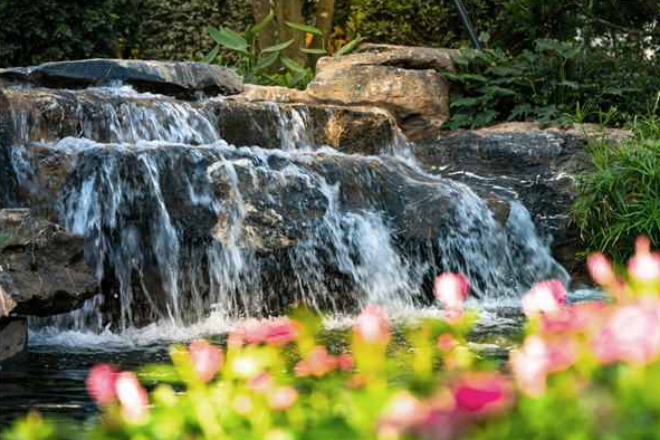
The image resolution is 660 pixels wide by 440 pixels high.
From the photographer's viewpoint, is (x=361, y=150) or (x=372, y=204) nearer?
(x=372, y=204)

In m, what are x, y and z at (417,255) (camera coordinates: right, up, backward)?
(0.73, -0.30, -5.81)

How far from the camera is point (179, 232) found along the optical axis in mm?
4757

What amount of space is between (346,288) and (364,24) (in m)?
7.19

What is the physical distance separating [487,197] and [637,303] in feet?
16.9

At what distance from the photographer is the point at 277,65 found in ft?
37.6

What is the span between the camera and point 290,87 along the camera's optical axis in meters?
9.75

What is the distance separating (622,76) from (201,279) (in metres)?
6.44

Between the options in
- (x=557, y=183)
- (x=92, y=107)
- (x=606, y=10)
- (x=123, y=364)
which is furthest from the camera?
(x=606, y=10)

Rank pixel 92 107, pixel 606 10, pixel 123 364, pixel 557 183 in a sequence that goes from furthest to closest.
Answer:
1. pixel 606 10
2. pixel 557 183
3. pixel 92 107
4. pixel 123 364

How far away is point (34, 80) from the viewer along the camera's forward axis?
22.3 ft

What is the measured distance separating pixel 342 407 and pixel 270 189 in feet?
12.5

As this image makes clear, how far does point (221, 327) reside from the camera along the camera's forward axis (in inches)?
183

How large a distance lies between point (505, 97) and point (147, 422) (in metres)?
7.94

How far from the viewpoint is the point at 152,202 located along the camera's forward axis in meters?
4.72

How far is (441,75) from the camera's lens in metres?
8.80

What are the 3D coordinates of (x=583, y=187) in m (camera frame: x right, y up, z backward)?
(2.36, 0.31, -6.42)

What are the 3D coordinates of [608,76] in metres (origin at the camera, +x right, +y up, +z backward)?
(3.52, 1.82, -8.73)

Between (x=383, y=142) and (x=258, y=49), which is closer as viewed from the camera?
(x=383, y=142)

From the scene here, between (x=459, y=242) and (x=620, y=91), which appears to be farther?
(x=620, y=91)

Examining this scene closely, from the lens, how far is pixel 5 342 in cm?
340

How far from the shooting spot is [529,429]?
1.28 metres

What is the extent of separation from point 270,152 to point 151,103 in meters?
1.27
